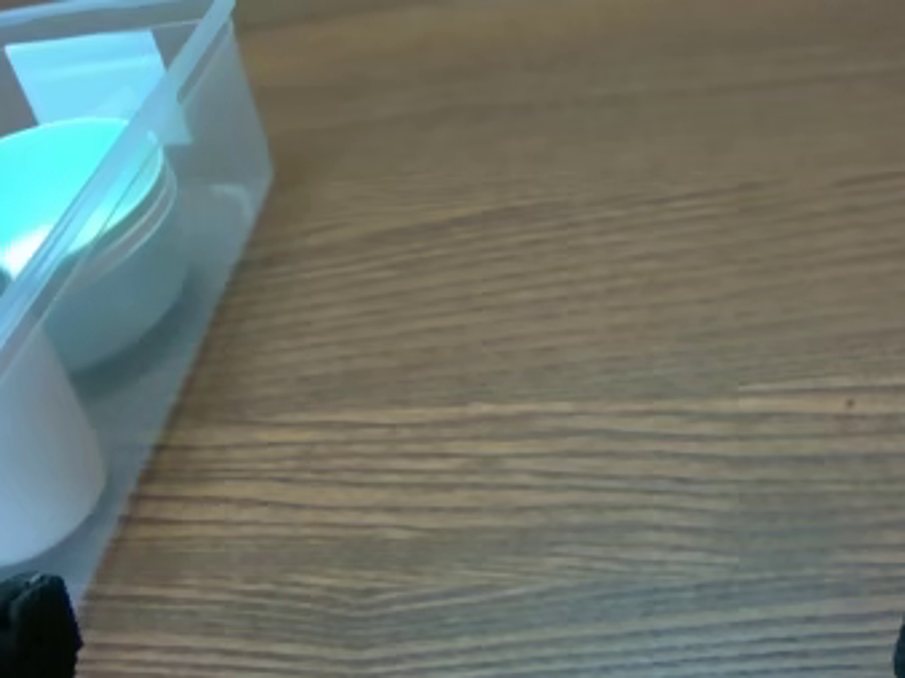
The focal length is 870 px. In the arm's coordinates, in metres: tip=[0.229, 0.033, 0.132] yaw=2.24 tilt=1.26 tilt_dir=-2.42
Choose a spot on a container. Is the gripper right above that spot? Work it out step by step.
Container: pixel (127, 54)
Where the gripper would land: below the picture
Offset right in the picture ≈ -0.186 m
Offset up in the picture ≈ 0.346 m
Picture right, in the arm's axes = (cos(yaw), sin(yaw)) = (cos(2.24), sin(2.24)) = (-0.620, 0.784)
Picture up, in the arm's axes = (-sin(yaw), cos(yaw)) = (-0.784, -0.620)
Move = offset right · picture right + offset up · picture up = -0.186 · (-0.620, 0.784) + 0.346 · (-0.784, -0.620) = (-0.156, -0.360) m
New position = tip + move = (0.229, 0.033) + (-0.156, -0.360) = (0.073, -0.327) m
Length of the move = √((-0.156)² + (-0.360)²) = 0.392 m
Lined up (within 0.02 m)? 0.392 ≥ 0.02, so no
